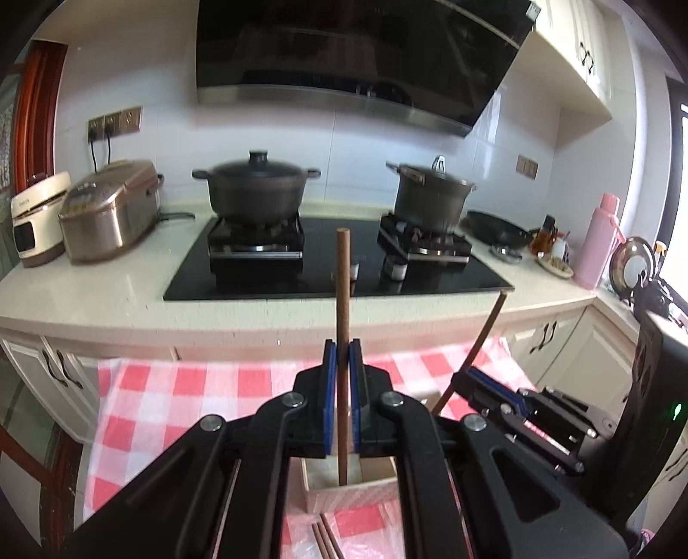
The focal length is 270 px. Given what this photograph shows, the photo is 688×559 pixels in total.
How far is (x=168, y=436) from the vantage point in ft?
0.891

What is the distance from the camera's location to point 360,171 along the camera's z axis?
880 mm

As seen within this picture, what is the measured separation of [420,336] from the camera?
0.485 m

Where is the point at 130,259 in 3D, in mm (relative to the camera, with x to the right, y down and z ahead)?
(-506, -57, 484)

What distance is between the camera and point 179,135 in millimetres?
650

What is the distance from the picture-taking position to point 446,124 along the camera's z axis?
2.449 ft

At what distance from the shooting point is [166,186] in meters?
0.723

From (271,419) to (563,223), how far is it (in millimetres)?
1564

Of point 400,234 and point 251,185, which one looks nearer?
point 251,185

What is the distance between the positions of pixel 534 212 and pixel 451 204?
977 millimetres

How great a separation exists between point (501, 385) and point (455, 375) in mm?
35

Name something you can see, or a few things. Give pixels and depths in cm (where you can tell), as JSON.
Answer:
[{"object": "brown chopstick", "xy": [343, 301]}, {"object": "checked cloth", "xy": [172, 400], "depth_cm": 32.8}, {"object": "white box", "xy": [351, 487], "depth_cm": 15.8}]

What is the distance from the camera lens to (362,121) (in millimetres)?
784

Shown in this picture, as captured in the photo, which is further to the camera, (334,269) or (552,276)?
(552,276)

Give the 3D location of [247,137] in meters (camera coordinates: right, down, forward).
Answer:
(-0.308, -0.469, 0.725)

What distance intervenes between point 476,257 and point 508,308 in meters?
0.266

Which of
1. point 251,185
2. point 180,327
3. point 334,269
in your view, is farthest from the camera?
point 334,269

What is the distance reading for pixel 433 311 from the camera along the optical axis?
1.546ft
